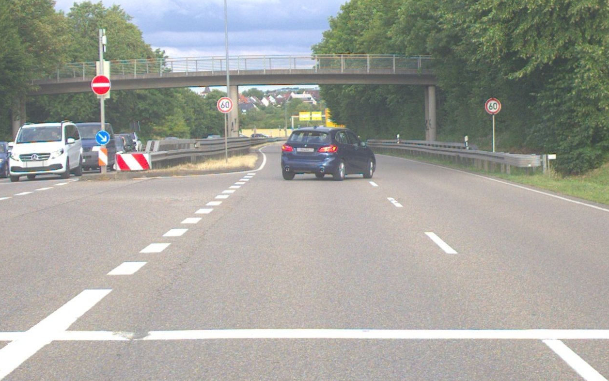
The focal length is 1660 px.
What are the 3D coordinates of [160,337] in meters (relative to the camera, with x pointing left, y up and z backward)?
(1.03, -1.04, -11.89)

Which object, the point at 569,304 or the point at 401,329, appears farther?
the point at 569,304

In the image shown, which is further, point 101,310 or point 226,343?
point 101,310

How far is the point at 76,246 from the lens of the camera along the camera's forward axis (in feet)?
69.5

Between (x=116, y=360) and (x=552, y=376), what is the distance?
280cm

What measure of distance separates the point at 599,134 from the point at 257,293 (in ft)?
133

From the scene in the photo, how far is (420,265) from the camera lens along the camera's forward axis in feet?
59.8

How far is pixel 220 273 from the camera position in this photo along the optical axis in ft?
56.6

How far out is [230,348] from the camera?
447 inches

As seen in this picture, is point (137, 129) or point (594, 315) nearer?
point (594, 315)

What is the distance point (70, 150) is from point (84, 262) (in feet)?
119

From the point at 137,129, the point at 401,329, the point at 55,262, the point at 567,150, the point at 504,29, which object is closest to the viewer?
the point at 401,329

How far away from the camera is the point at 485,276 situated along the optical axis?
1678 centimetres

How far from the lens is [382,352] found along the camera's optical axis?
36.7 ft

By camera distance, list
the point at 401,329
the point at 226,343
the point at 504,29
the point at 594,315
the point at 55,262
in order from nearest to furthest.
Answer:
the point at 226,343
the point at 401,329
the point at 594,315
the point at 55,262
the point at 504,29

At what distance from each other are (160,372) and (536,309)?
14.6ft

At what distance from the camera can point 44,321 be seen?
1297cm

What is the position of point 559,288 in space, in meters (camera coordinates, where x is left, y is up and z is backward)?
(-2.40, -0.92, -15.64)

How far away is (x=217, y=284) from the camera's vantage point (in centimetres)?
1608

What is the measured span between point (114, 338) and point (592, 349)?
3376mm

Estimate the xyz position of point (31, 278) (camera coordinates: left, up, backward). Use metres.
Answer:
(2.75, -0.88, -16.81)

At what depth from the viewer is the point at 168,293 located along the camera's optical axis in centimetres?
1511

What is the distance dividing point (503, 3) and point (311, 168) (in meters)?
10.7
